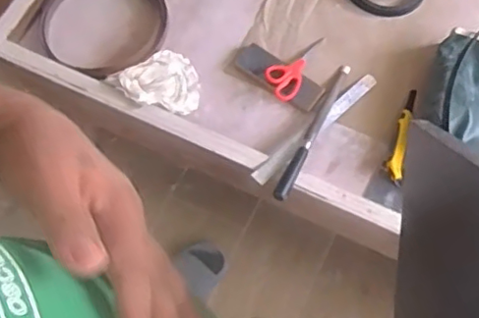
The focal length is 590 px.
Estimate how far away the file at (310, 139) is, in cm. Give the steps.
Endpoints: (345, 66), (277, 200)
Physical size ≈ 28.3 cm
Size in the image = √((345 - 277)² + (200 - 66)²) = 150 px
Depth = focal length · physical size / size in the image = 590 · 28.3 / 150 = 111.3 cm
